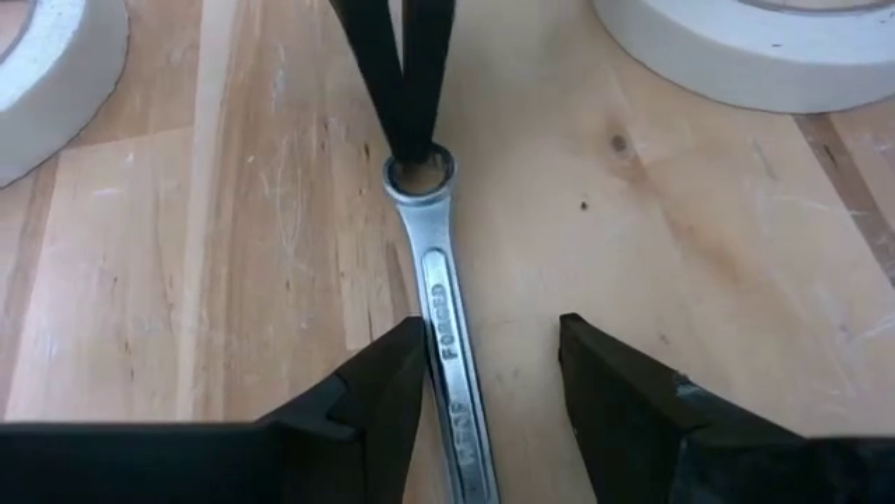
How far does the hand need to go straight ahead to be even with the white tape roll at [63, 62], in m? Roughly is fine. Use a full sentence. Along where the gripper points, the separation between its tips and the white tape roll at [63, 62] is 0.03 m.
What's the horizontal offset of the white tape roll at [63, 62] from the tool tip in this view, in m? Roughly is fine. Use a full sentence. The horizontal offset in the image from the tool tip to the white tape roll at [63, 62] is 0.11 m left.
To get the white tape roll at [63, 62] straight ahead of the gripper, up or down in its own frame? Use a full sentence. To aim directly at the white tape roll at [63, 62], the end effector must shift, in its own frame, up.
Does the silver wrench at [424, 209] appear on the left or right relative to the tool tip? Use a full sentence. To reach the silver wrench at [424, 209], the hand has to go left.
